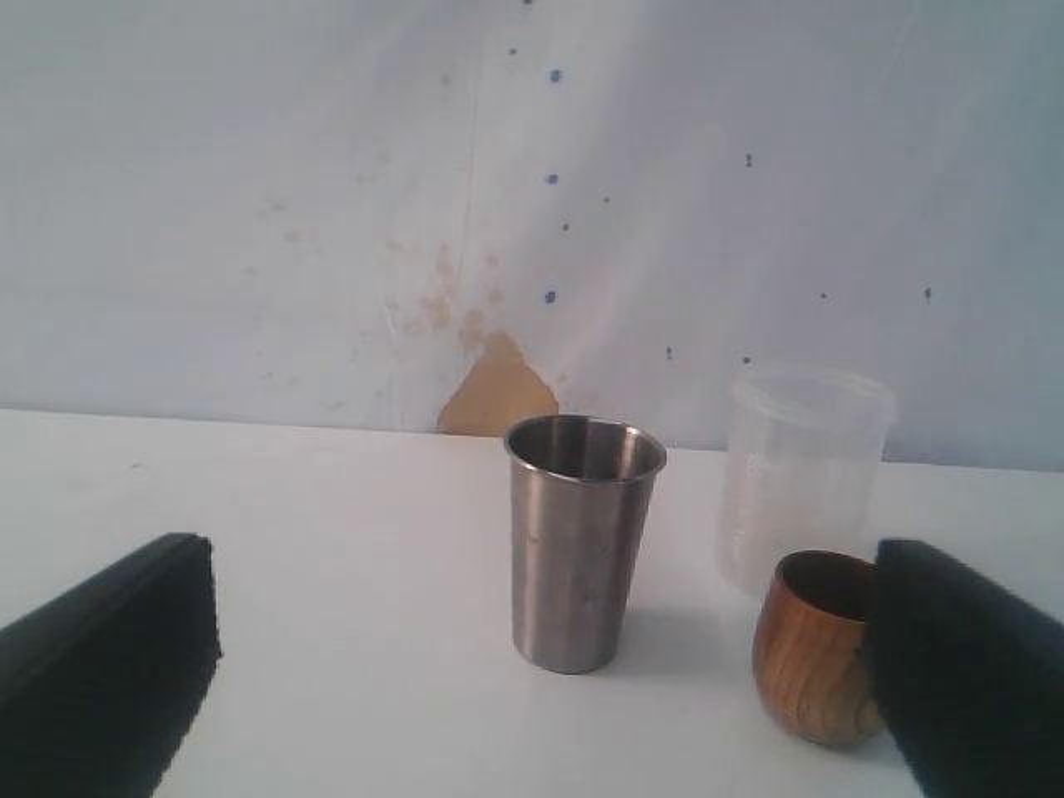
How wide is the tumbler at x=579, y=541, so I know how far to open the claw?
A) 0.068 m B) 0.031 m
A
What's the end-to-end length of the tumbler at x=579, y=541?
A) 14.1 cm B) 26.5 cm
A
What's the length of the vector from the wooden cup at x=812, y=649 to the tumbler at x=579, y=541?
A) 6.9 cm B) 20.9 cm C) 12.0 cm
C
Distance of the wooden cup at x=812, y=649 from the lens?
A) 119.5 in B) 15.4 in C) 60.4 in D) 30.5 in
B
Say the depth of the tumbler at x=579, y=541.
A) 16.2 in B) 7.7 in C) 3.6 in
A
